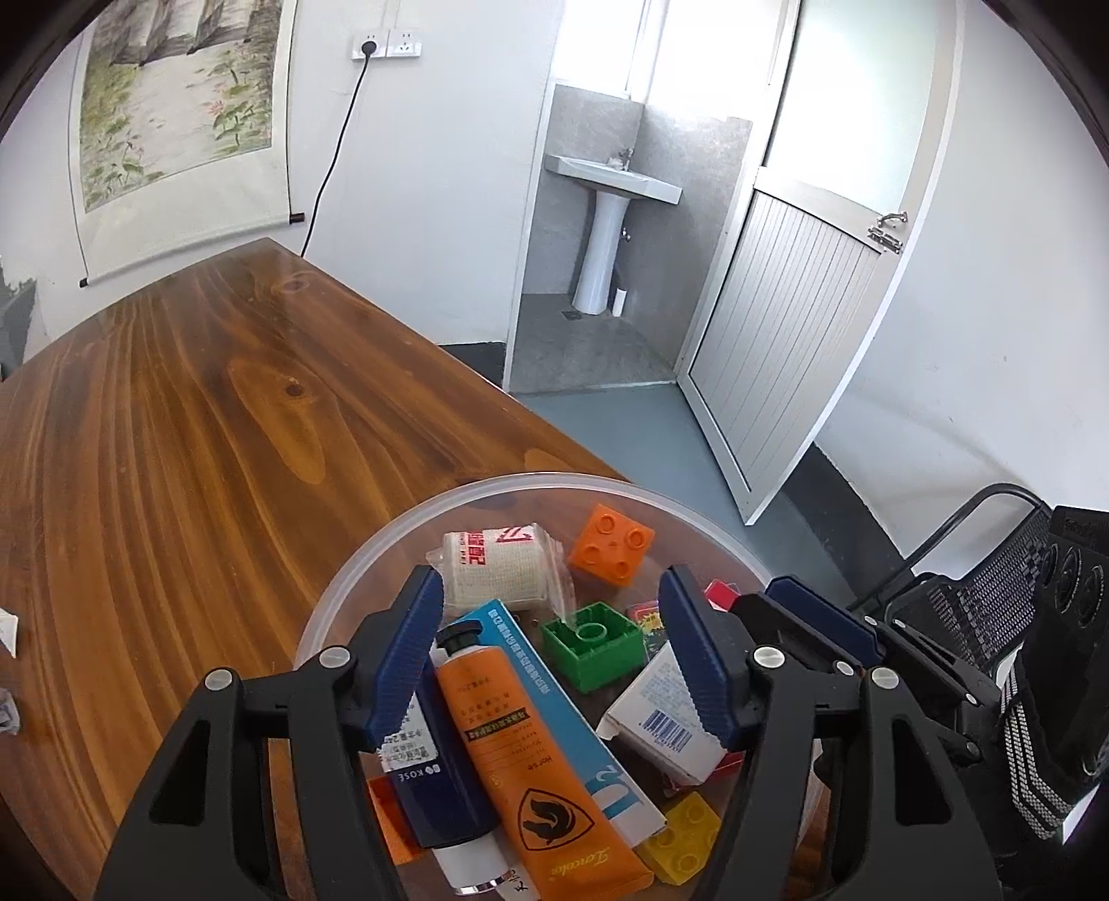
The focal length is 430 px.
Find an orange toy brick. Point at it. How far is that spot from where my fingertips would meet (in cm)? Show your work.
Where the fingertips would meet: at (546, 574), depth ≈ 13.1 cm
Orange toy brick: at (610, 549), depth ≈ 19.2 cm
Forward = object depth − fingertip depth = 19.2 − 13.1 = 6.1 cm
Right of the fingertips ≈ 2.9 cm
Down from the fingertips ≈ 0.5 cm
Distance = √(forward² + right² + down²) = √(6.1² + 2.9² + 0.5²) = 6.8 cm
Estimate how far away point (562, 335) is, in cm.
192.9
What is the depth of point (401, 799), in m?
0.095
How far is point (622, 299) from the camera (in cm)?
211.4
